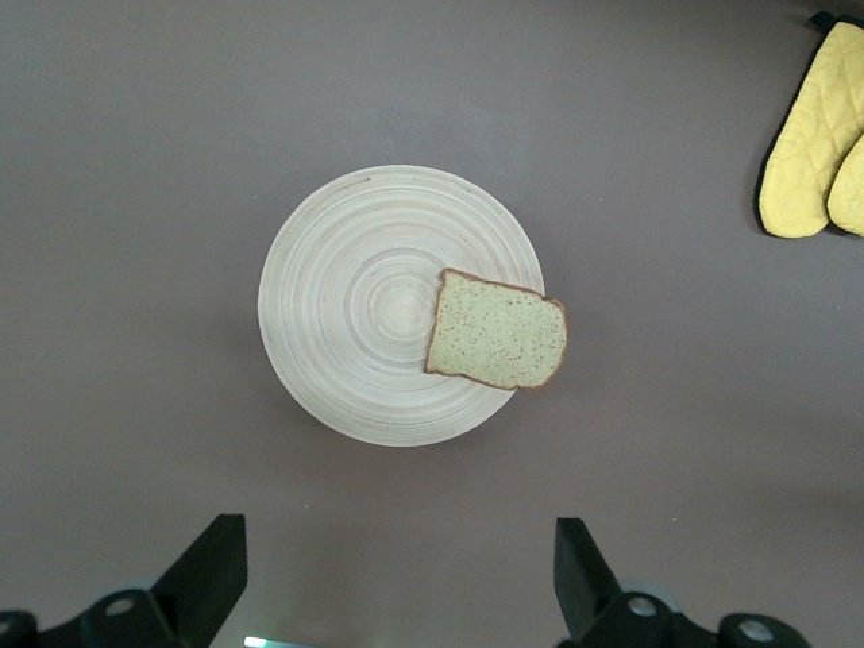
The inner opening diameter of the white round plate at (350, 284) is 27.6 centimetres.
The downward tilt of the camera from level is 79°.
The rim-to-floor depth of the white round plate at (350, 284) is 3.0 centimetres.
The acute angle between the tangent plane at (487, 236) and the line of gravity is 69°.
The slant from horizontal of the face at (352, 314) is 7°.
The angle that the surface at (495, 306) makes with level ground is 16°.
